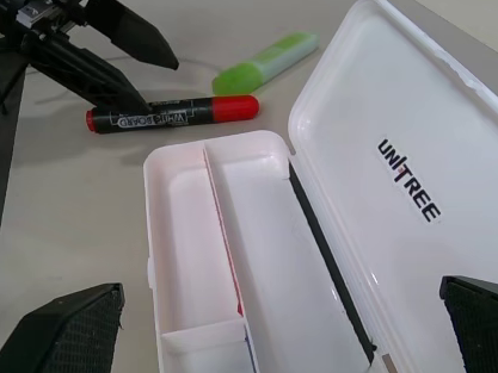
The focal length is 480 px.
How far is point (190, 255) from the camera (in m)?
0.25
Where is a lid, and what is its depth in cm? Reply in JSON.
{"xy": [429, 182], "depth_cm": 18.6}
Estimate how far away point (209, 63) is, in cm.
39.9
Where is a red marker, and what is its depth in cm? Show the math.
Pixel: (211, 110)
Edge pixels: (86, 121), (259, 106)
Size in the image = sqrt((259 - 86)^2 + (121 - 106)^2) = 174 px
Actual size: about 12.1 cm
Distance from the camera = focal length * actual size / size in the image = 480 * 12.1 / 174 = 33.4 cm
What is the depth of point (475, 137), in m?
0.17
